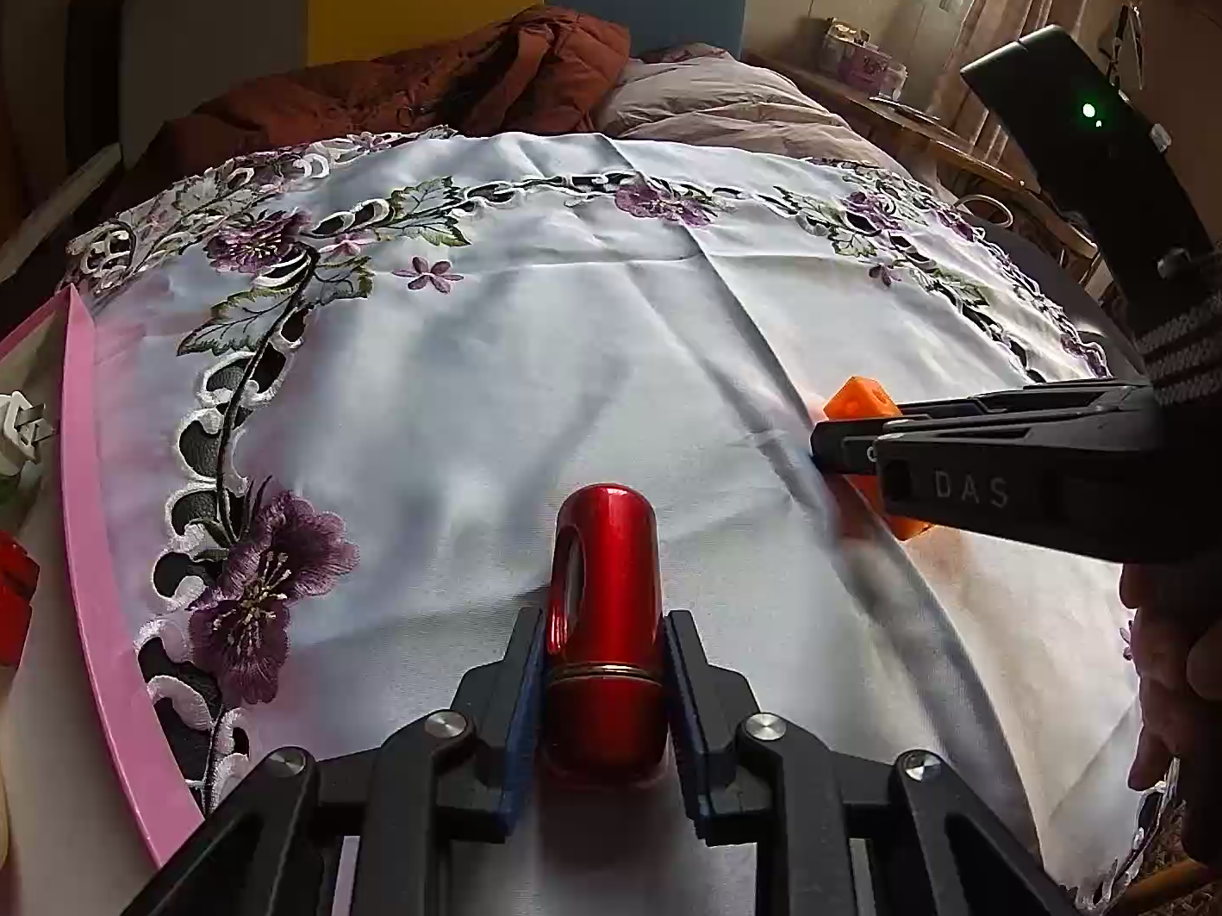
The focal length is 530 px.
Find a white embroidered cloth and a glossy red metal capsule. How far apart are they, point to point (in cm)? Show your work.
White embroidered cloth: at (530, 332), depth: about 19.2 cm
Glossy red metal capsule: at (607, 564), depth: about 11.5 cm
Offset across the image: about 8.0 cm
Depth offset = 19.2 - 11.5 = 7.7 cm
Total distance = sqrt(offset across the image^2 + depth offset^2) = sqrt(8.0^2 + 7.7^2) = 11.1 cm
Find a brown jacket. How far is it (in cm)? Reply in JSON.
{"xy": [478, 82], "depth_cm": 47.2}
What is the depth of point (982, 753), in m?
0.114
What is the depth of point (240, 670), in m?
0.108
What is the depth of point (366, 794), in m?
0.064
